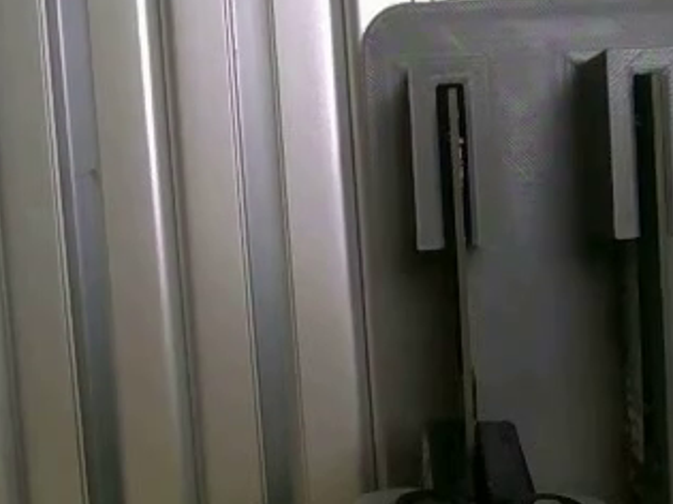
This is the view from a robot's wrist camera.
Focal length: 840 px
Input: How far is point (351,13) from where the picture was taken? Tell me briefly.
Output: 18.2 cm or so.
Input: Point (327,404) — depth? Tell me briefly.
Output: Approximately 18.8 cm.
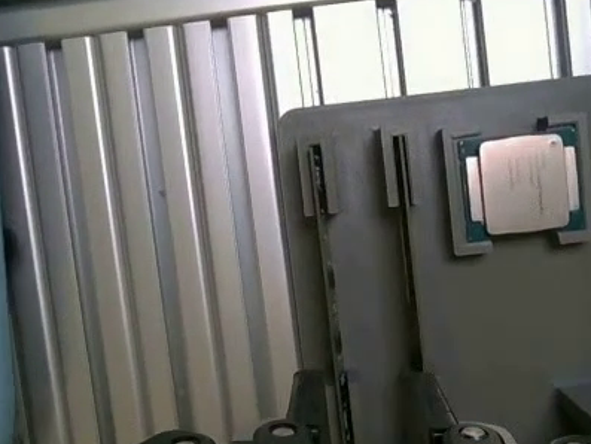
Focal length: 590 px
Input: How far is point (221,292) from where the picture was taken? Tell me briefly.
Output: 28.8 cm or so.
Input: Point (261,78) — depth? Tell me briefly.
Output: Approximately 28.4 cm.
